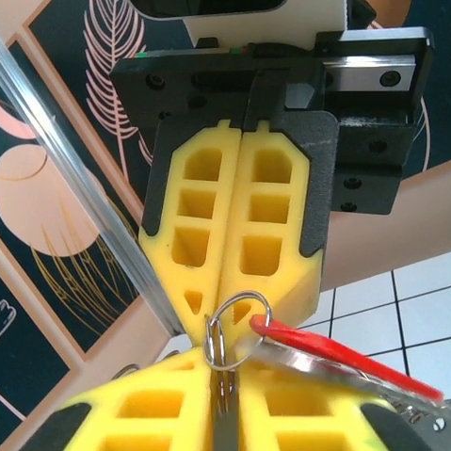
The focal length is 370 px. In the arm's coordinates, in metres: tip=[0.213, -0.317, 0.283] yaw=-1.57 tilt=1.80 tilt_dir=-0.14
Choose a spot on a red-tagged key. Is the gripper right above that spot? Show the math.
Red-tagged key: pixel (314, 344)
Going straight down, the gripper lands at: (225, 363)
Error right in the image ≈ 0.022 m
Error up in the image ≈ -0.023 m (measured in the arm's xy plane; from this camera angle, the point appears above the landing spot)
Image right, in the arm's axes = (cos(yaw), sin(yaw)) = (cos(-1.57), sin(-1.57)) = (0.001, -1.000)
Image up, in the arm's axes = (-sin(yaw), cos(yaw)) = (1.000, 0.001)
Move = error right × image right + error up × image up = 0.022 × (0.001, -1.000) + (-0.023) × (1.000, 0.001) = (-0.023, -0.022) m
Goal = tip + move = (0.213, -0.317) + (-0.023, -0.022) = (0.190, -0.339) m
Length of the move = √((-0.023)² + (-0.022)²) = 0.032 m
Lined up (within 0.02 m)? 0.032 ≥ 0.02, so no
